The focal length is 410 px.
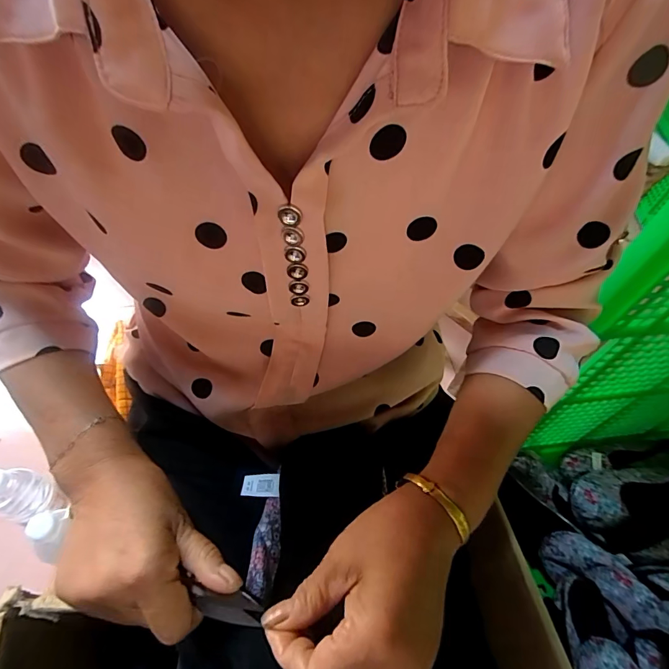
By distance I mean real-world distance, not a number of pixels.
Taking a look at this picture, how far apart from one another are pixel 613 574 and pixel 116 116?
2.510 feet

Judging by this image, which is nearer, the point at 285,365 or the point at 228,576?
the point at 228,576

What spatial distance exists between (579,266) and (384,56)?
180 millimetres

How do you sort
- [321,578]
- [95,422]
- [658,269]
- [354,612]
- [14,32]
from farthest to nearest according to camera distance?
[658,269]
[95,422]
[321,578]
[354,612]
[14,32]

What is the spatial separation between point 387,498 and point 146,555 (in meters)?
0.144

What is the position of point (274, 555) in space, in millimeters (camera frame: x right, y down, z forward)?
(-45, 166, 308)

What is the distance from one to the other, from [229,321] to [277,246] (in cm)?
10.3

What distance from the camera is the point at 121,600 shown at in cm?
22.9

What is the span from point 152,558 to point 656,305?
0.490m

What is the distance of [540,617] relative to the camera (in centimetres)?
39.7

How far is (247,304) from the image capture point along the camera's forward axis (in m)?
0.281

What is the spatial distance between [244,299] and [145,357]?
17.9 centimetres

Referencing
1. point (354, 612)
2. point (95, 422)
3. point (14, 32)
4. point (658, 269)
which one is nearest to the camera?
point (14, 32)

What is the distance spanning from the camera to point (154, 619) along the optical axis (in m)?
0.230

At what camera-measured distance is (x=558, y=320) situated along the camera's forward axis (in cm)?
29.6

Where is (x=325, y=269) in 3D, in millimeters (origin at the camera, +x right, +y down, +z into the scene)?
(-5, -38, 240)

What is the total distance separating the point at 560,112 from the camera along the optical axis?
18.8 cm

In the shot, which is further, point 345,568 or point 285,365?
point 285,365

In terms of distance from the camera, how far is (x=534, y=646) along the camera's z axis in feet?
1.309

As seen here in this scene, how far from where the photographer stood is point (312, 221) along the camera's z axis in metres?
0.210

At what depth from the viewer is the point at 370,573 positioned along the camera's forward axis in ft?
0.705

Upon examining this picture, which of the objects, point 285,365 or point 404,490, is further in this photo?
point 285,365

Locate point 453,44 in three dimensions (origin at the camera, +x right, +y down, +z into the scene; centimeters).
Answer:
(4.3, -10.5, 14.8)
